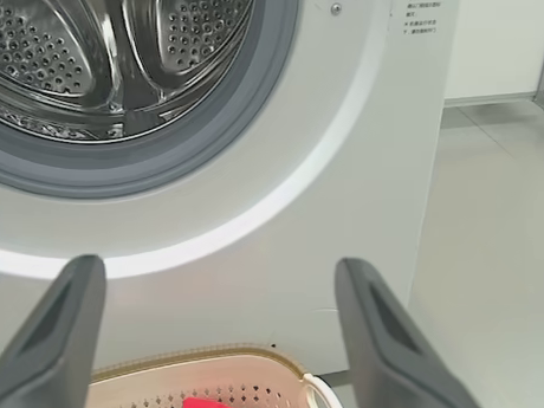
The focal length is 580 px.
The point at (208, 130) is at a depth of 47.4 centimeters.
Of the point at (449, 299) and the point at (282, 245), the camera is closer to the point at (282, 245).
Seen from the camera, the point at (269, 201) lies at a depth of 52.0 centimeters.
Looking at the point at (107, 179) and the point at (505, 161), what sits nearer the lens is the point at (107, 179).
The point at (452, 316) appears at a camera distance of 78.8 centimeters.
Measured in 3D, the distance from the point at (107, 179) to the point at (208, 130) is 9.5 centimeters.
